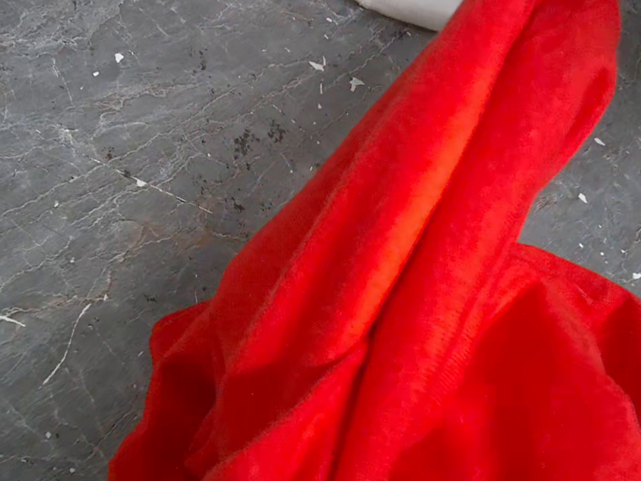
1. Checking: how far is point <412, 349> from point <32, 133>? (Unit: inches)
8.2 in
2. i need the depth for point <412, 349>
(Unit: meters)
0.079 m
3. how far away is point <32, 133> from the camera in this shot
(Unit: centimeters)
20.4 cm
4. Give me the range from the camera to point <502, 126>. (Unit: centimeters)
9.3 cm
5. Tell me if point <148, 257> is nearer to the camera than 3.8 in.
nope
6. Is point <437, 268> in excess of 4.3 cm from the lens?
yep
